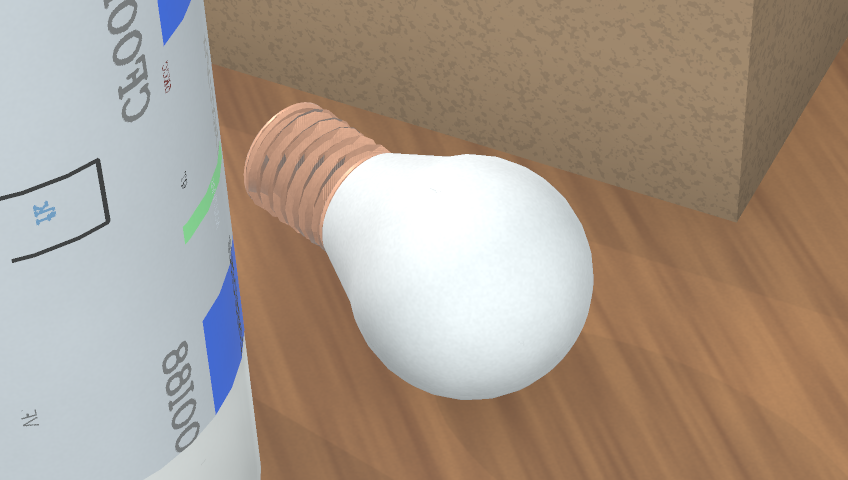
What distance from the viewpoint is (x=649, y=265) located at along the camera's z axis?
0.513 m

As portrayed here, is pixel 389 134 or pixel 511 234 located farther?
pixel 389 134

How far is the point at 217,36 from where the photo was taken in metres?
0.563

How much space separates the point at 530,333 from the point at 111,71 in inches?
4.95

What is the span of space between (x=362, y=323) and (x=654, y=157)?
0.295 feet

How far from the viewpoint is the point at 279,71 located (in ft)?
1.840

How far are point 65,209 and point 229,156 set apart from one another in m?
0.175

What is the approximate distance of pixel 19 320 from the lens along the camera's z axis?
38.1 centimetres

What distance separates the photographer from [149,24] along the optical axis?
36.6 cm

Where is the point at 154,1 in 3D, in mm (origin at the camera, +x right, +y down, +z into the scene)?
(-42, -37, 365)

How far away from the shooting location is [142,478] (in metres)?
0.419

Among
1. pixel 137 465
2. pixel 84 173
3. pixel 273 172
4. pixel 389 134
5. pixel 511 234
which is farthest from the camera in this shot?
pixel 389 134

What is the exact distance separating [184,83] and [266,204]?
0.119m

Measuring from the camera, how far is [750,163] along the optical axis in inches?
20.40

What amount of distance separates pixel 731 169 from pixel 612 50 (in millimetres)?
37

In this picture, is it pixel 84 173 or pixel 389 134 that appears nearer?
pixel 84 173

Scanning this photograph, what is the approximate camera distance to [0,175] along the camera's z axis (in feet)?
1.183

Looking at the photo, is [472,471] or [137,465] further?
[472,471]

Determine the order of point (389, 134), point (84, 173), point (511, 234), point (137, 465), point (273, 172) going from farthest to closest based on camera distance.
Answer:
point (389, 134) → point (273, 172) → point (511, 234) → point (137, 465) → point (84, 173)

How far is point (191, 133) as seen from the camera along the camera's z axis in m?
0.390

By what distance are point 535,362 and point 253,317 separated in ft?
0.240

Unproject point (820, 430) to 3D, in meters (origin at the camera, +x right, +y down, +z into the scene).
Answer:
(0.081, 0.039, 0.476)

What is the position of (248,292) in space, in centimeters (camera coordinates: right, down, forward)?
(-3.8, 1.1, 51.2)
